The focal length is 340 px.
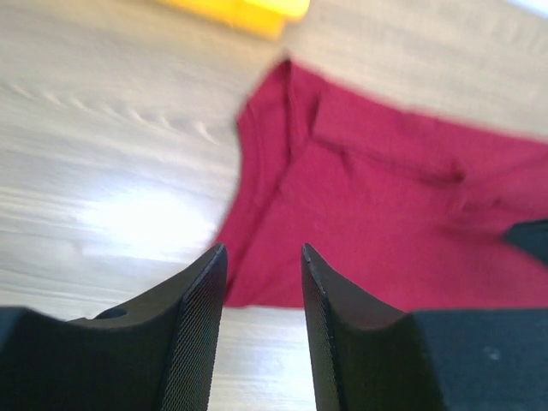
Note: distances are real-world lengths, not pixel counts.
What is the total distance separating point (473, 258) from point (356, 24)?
311 mm

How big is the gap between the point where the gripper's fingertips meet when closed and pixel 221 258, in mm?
25

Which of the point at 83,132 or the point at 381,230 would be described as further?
the point at 381,230

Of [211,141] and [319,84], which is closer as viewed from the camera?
[211,141]

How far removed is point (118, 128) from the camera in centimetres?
30.9

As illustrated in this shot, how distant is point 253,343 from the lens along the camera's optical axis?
315 millimetres

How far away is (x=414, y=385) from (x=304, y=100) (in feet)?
1.155

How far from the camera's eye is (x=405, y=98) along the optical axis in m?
0.404

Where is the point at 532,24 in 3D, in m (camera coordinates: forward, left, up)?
(0.486, -0.374, 0.271)

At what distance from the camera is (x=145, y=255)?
300 mm

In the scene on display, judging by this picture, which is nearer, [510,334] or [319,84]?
[510,334]

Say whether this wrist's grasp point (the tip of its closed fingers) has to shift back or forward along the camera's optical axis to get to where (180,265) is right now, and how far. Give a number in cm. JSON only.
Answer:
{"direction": "forward", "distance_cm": 15.8}

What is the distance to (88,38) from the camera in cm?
31.4

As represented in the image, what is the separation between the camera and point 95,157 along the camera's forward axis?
0.987 feet

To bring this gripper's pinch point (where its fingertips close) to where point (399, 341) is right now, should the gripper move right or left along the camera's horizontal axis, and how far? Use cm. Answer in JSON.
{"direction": "right", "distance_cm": 2.0}

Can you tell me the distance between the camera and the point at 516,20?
478mm

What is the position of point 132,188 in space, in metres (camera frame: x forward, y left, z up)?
(0.305, 0.132, 0.019)

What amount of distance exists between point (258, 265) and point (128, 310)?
247mm

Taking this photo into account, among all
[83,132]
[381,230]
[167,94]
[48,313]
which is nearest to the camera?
[48,313]

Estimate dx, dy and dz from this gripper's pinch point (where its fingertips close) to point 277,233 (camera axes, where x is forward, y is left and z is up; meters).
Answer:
(0.185, -0.008, -0.005)

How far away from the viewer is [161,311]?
0.251 feet

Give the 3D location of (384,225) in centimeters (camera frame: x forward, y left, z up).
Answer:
(36.6, -11.8, -1.8)

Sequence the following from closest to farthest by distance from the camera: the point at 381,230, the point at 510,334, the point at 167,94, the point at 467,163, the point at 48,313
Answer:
the point at 510,334 < the point at 48,313 < the point at 167,94 < the point at 381,230 < the point at 467,163

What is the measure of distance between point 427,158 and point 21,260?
16.43 inches

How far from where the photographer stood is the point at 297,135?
1.148 feet

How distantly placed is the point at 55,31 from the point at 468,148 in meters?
0.464

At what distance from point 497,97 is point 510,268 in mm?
227
